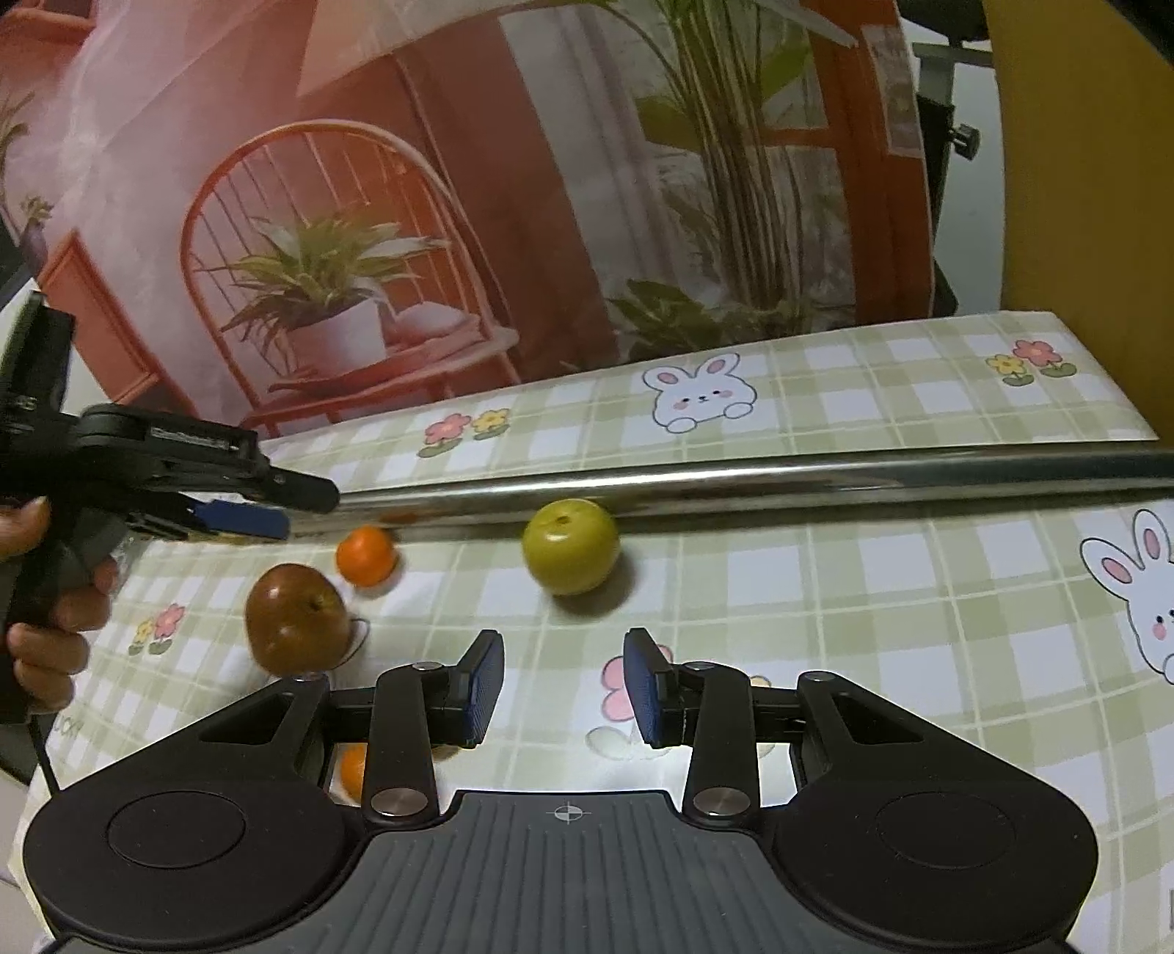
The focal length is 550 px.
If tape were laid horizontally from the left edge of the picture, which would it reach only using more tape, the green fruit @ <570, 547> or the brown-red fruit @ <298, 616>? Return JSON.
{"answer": "the green fruit"}
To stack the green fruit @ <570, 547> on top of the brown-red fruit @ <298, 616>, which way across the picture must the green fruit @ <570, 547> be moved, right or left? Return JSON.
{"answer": "left"}
